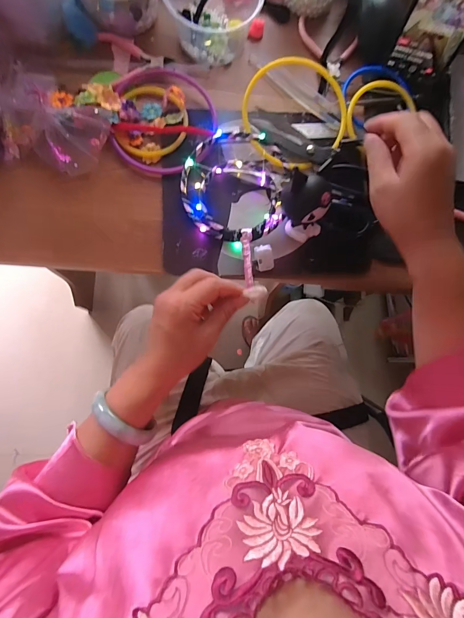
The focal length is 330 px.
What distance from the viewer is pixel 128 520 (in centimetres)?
24.0

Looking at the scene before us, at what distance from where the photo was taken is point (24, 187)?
0.373 meters

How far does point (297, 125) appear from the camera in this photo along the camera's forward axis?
41.4cm

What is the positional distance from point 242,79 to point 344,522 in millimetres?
492

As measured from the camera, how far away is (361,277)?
1.344 ft

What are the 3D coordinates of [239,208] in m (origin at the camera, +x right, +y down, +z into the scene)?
(0.009, -0.120, 0.393)

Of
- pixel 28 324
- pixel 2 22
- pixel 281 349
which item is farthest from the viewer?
pixel 28 324

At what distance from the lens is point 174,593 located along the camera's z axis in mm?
190

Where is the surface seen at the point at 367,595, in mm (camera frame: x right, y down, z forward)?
(73, 154, 177)

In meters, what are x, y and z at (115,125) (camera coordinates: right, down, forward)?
(-0.134, -0.210, 0.377)

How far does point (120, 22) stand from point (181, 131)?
14.5cm

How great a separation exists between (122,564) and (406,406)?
12.23 inches

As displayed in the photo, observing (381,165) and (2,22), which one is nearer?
(381,165)

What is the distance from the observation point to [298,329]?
620mm

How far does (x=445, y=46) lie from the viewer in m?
0.390

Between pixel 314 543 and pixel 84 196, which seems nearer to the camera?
pixel 314 543

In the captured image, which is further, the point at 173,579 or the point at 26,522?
the point at 26,522

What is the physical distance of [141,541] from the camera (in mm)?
225

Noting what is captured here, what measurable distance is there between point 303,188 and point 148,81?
23.8cm

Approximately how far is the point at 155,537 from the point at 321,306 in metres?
0.508

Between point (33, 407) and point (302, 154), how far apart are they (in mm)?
1321

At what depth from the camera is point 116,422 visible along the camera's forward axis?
11.59 inches

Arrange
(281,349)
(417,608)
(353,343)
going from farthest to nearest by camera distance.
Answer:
(353,343)
(281,349)
(417,608)
